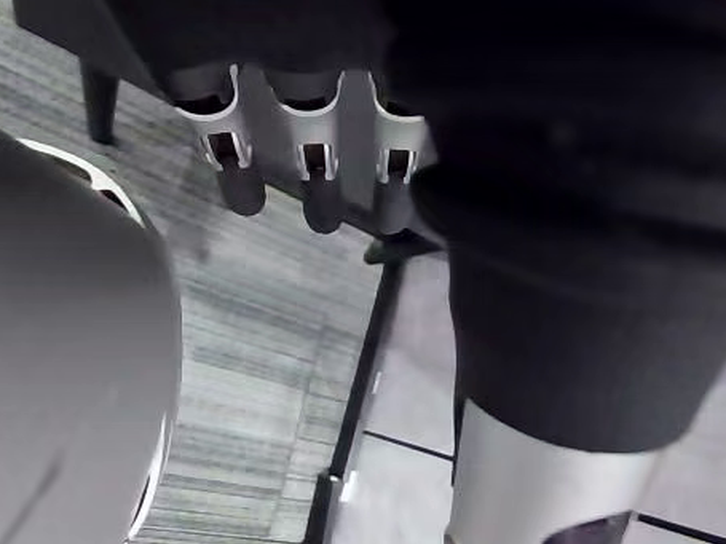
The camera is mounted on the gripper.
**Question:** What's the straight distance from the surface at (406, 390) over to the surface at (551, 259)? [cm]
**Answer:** ~65.8 cm

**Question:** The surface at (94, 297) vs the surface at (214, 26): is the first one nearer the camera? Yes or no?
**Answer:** no

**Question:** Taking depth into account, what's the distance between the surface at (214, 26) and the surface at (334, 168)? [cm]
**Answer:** The distance is about 6.1 cm.

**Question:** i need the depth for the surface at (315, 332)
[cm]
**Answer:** Somewhere near 71.4 cm.

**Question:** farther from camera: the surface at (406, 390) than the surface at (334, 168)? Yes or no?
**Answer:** yes

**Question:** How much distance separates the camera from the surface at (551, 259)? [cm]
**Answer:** Approximately 5.2 cm.

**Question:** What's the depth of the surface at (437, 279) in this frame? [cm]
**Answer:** It's roughly 71.3 cm from the lens.

